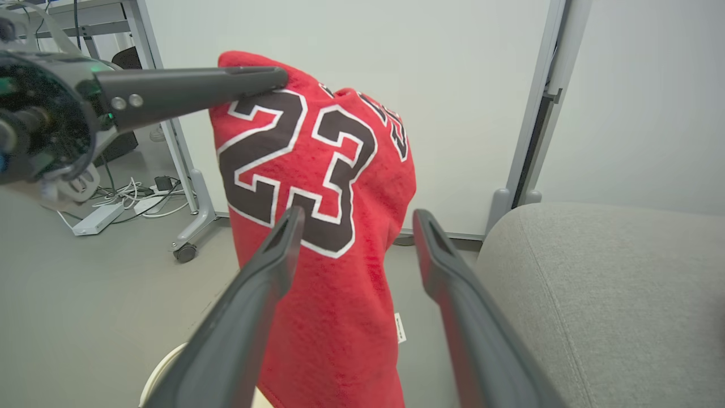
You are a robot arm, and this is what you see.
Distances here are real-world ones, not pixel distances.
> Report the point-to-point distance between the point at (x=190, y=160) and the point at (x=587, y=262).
Best guess: 1.036 metres.
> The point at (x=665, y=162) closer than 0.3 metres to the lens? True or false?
false
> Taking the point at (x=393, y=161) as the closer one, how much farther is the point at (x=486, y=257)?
The point at (x=486, y=257) is farther by 0.342 metres.
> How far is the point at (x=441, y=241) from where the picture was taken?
About 0.084 metres.
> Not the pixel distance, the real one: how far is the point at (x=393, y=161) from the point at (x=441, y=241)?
It's about 0.083 metres.
